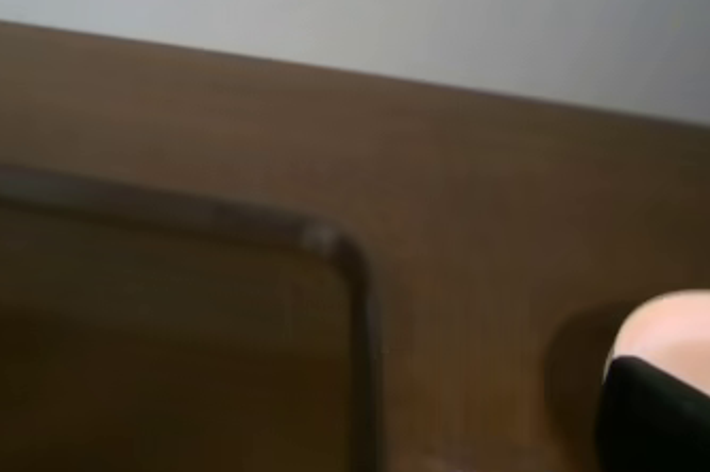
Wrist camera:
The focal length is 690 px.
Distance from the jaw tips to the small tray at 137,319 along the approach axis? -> 19.3 centimetres
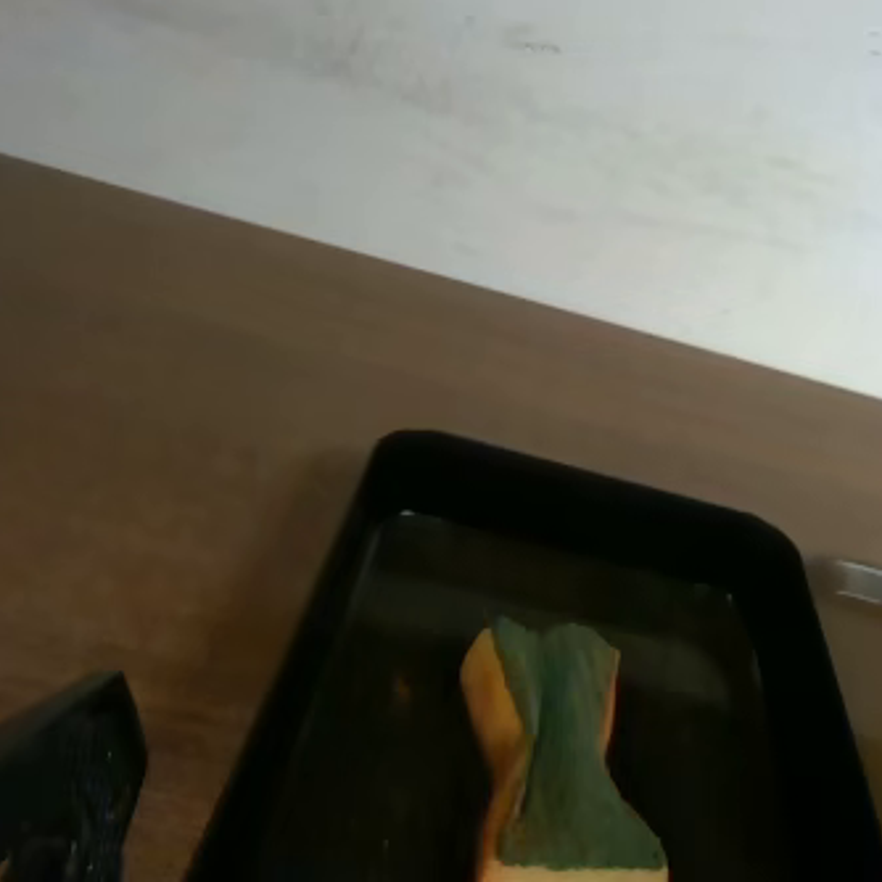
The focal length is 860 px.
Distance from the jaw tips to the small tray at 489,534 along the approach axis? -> 24.9 centimetres
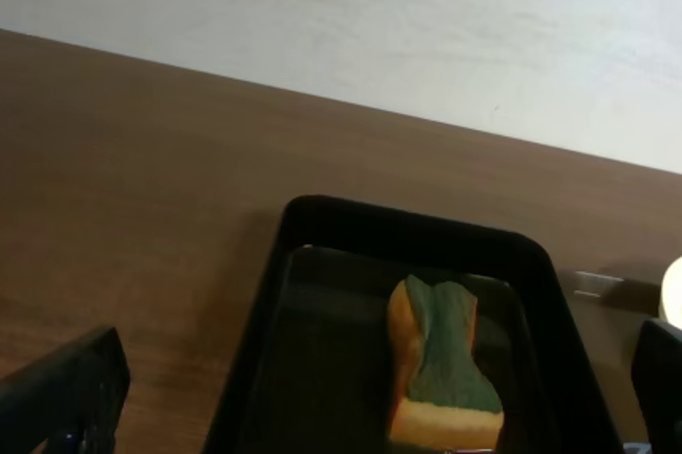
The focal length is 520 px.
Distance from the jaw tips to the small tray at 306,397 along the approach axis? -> 12.0 centimetres
